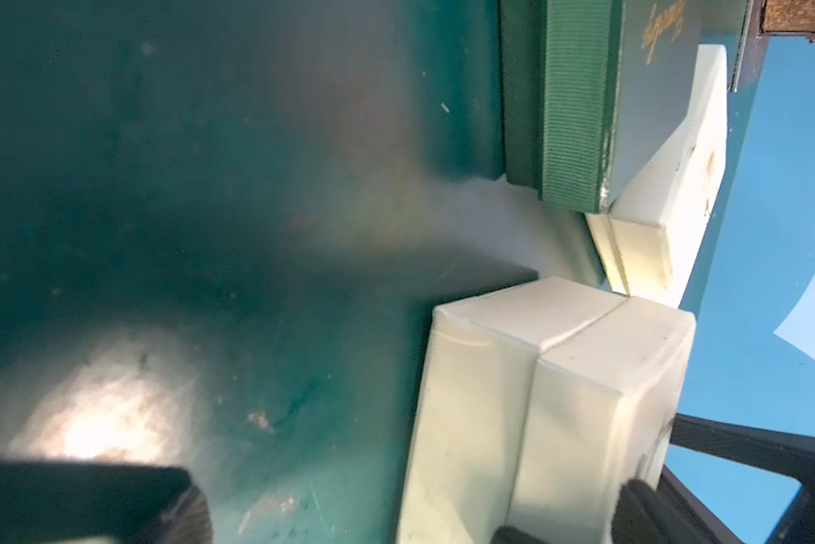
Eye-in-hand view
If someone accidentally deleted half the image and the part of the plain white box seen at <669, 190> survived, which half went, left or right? left
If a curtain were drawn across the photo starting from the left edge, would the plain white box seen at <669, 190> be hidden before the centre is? no
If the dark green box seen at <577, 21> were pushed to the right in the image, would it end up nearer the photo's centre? no
